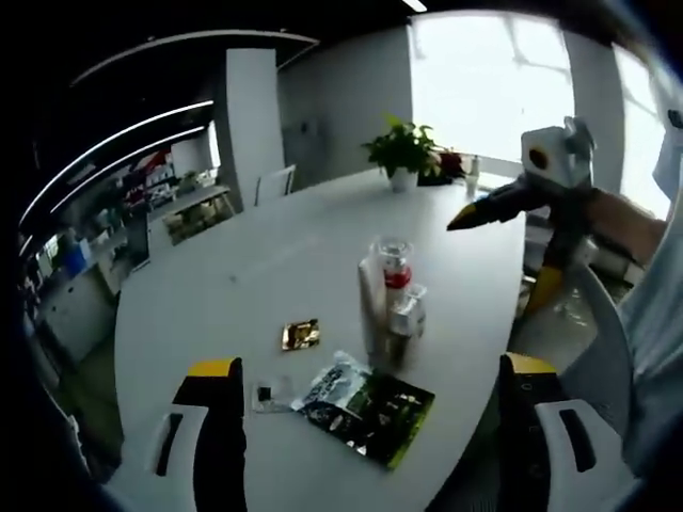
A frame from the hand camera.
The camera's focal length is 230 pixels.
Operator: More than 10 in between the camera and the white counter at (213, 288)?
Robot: Yes
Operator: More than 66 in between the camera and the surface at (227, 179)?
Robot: Yes
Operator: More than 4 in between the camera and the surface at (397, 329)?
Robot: Yes
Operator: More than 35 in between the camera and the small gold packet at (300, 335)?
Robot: No
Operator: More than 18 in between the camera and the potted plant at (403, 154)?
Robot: Yes
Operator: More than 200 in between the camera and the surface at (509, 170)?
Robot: No
